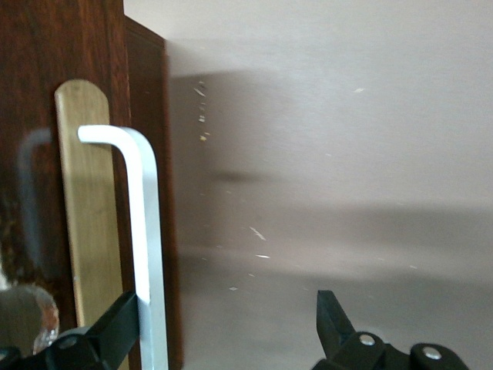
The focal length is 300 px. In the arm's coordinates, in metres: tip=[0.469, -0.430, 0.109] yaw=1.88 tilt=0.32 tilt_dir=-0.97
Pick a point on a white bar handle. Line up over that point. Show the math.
White bar handle: at (135, 149)
Spot straight below the gripper: (276, 233)
Error right in the image: about -0.030 m
Error up in the image: about 0.085 m
Image right, in the arm's axes = (cos(yaw), sin(yaw)) = (cos(1.88), sin(1.88)) = (-0.304, 0.953)
Image up, in the arm's axes = (-sin(yaw), cos(yaw)) = (-0.953, -0.304)
Move = error right * image right + error up * image up = -0.030 * (-0.304, 0.953) + 0.085 * (-0.953, -0.304) = (-0.072, -0.054) m
New position = tip + move = (0.469, -0.430) + (-0.072, -0.054) = (0.397, -0.484) m
Distance to move = sqrt((-0.072)^2 + (-0.054)^2) = 0.090 m
Already lined up (within 0.02 m)? 0.090 >= 0.02, so no
